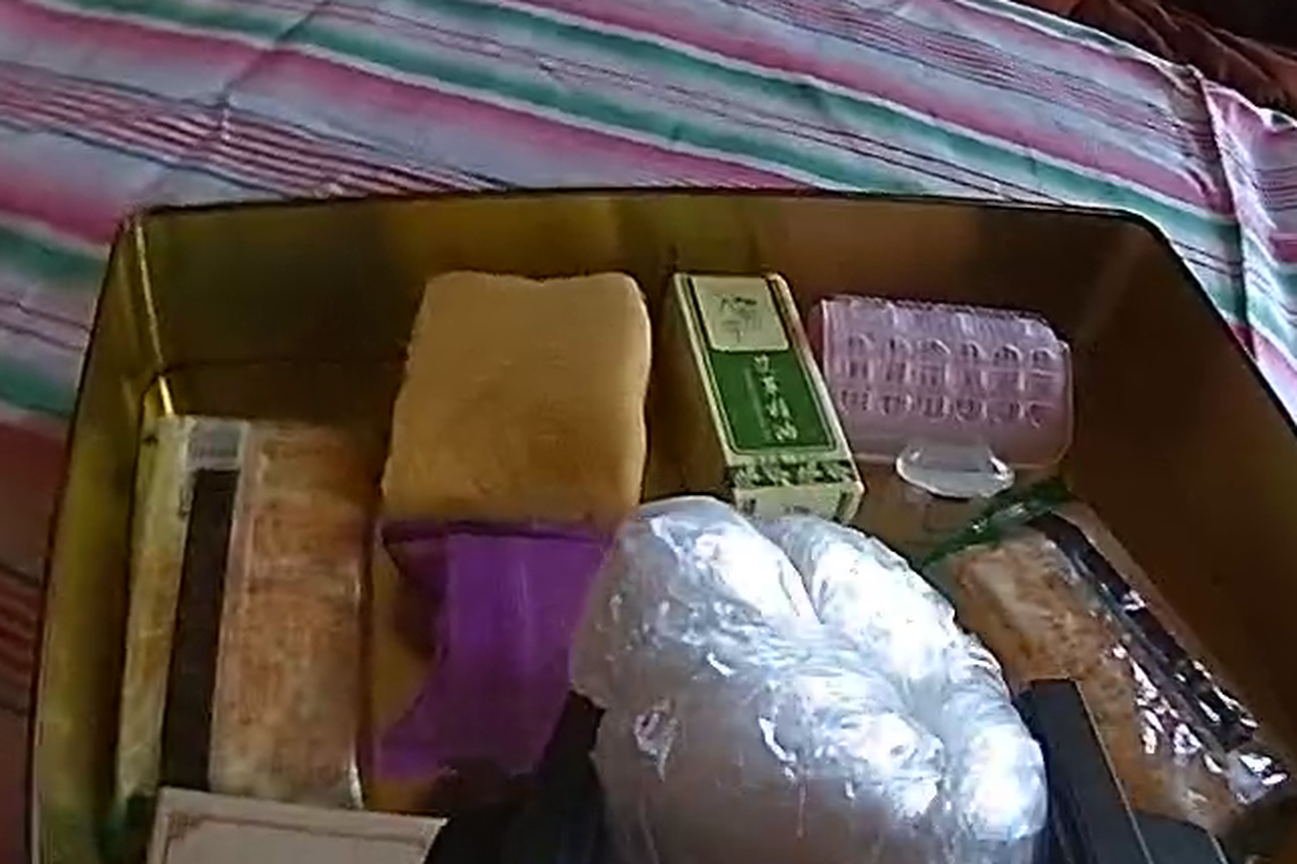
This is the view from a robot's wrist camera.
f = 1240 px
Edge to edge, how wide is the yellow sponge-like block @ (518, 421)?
2.1 inches
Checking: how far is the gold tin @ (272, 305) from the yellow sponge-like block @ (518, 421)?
3.1 inches
